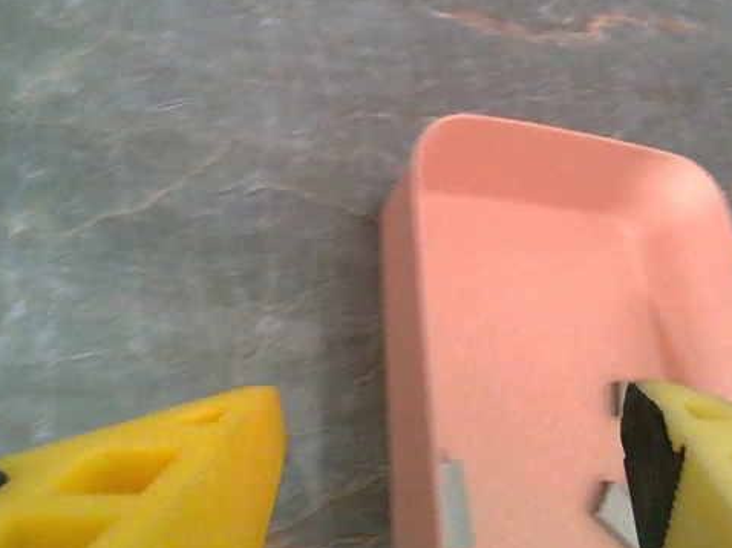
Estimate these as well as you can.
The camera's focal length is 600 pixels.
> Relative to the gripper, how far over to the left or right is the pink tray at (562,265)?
About 43 mm right, I think.
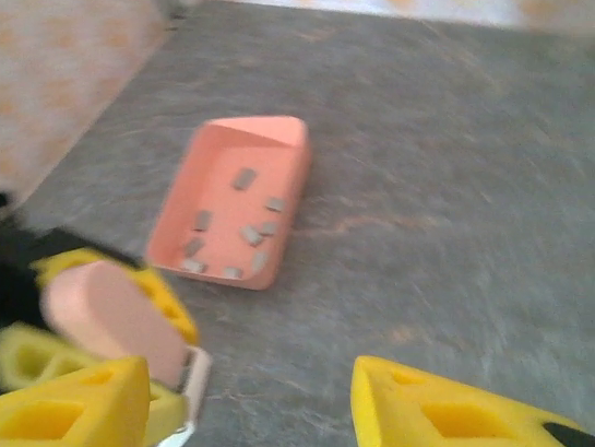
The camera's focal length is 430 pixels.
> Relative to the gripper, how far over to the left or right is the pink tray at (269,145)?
About 21 mm right, I think.
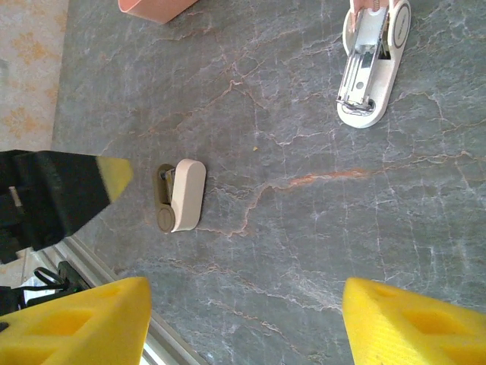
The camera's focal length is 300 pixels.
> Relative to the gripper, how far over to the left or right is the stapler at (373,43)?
About 68 mm right, I think.
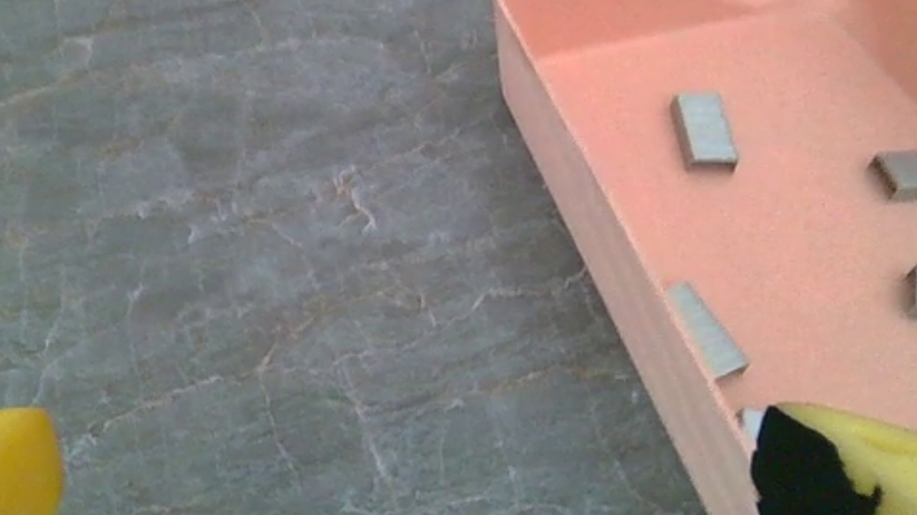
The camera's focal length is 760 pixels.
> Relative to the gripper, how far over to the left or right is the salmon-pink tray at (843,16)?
About 143 mm right, I think.
